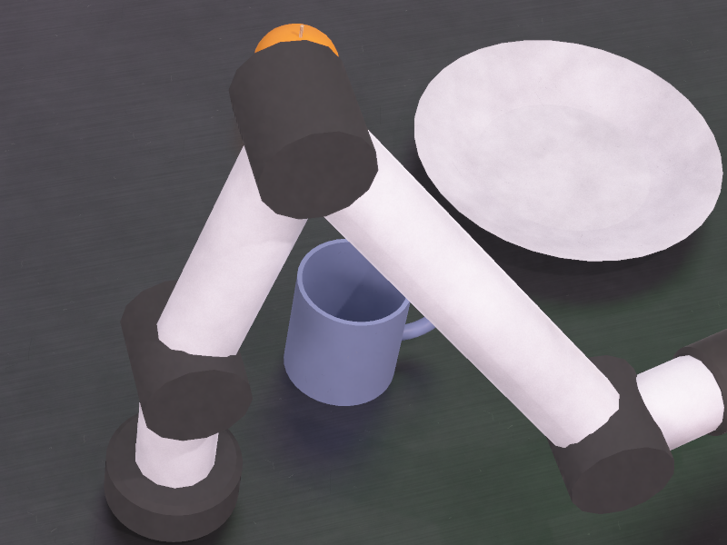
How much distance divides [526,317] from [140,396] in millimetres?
218

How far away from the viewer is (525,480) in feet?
4.303

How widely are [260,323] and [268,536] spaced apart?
0.554 feet

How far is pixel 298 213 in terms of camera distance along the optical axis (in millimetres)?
1059

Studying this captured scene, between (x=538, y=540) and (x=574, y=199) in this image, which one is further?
(x=574, y=199)

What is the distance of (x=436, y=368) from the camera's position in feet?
4.476

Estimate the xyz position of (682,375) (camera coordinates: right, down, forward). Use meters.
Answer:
(0.185, 0.060, 1.210)

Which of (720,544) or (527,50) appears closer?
(720,544)

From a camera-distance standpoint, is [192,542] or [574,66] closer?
[192,542]

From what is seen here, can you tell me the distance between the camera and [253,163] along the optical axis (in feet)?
3.416

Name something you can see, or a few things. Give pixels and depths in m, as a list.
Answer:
- plate (568, 150): 1.515 m

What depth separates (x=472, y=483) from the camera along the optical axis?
1.304 m

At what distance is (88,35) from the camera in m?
1.535

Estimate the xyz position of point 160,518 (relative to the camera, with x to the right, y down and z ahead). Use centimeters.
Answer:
(-11.9, 14.4, 122.3)

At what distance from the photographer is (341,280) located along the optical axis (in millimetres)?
1347

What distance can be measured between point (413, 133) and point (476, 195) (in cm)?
7.9

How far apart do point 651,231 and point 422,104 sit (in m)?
0.188

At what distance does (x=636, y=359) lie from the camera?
54.85 inches
